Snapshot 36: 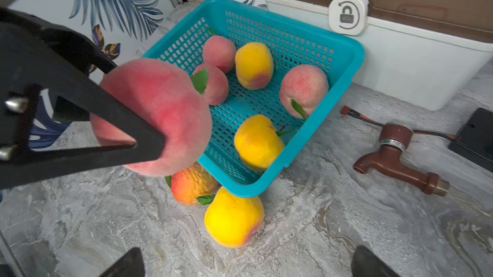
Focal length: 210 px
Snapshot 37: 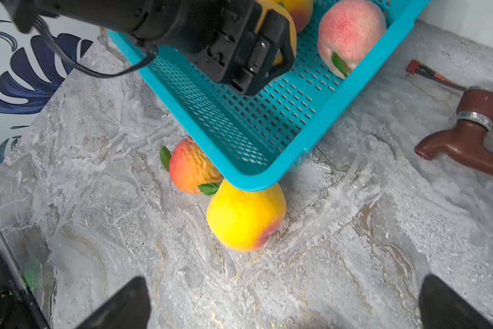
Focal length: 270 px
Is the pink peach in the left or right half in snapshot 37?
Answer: right
